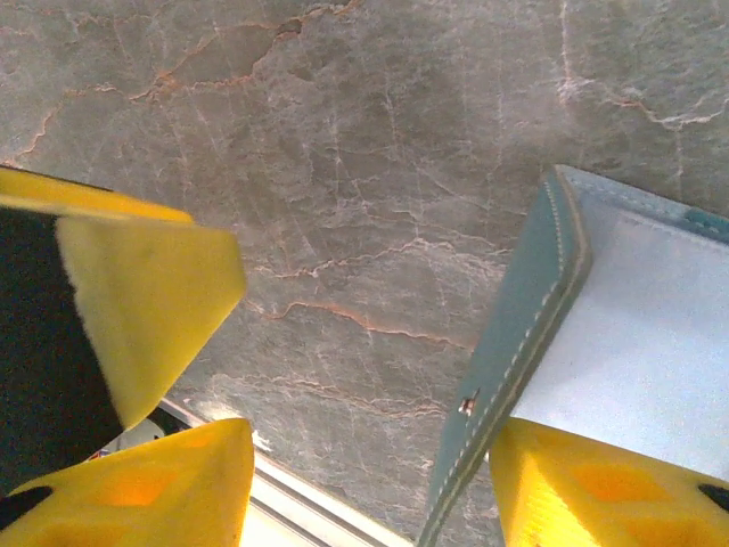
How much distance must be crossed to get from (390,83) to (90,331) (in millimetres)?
106

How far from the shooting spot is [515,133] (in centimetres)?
12.3

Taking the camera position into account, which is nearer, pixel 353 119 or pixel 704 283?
pixel 704 283

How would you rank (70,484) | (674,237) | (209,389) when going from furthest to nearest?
1. (209,389)
2. (674,237)
3. (70,484)

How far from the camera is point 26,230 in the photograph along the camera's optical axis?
0.06 metres

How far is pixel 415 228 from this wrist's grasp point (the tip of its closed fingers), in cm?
7.5

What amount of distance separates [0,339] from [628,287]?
138 mm

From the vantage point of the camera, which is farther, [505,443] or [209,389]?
[209,389]

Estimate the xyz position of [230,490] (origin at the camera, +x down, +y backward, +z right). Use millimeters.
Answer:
(41, -81, -25)

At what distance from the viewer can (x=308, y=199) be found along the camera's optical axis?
6.53 inches

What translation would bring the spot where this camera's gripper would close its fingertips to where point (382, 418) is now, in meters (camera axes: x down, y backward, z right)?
(0.029, -0.098, 0.005)

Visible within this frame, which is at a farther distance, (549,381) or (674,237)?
(549,381)

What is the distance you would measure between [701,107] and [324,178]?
109 mm

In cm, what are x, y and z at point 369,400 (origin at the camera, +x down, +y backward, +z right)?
(5.6, -19.0, 0.0)

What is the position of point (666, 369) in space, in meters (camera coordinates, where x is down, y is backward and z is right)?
(0.029, -0.126, 0.085)

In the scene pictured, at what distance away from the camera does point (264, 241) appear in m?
0.18

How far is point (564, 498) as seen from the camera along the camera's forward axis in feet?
0.20

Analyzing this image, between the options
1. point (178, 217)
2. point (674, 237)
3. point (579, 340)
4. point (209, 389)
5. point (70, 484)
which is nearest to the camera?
point (70, 484)

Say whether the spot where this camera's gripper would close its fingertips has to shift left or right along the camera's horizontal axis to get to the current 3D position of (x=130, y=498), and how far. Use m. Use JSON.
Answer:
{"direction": "left", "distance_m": 0.039}

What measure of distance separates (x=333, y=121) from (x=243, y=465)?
0.355ft

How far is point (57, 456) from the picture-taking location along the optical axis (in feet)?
0.22

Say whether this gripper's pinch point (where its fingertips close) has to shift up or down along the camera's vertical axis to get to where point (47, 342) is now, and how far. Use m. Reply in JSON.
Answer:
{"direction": "up", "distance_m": 0.025}

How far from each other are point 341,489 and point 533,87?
7.94 inches

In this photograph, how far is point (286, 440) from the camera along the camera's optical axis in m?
0.23

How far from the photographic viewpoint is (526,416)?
6.10 inches

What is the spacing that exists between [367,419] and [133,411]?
0.442 feet

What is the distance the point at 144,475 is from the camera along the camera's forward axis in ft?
0.23
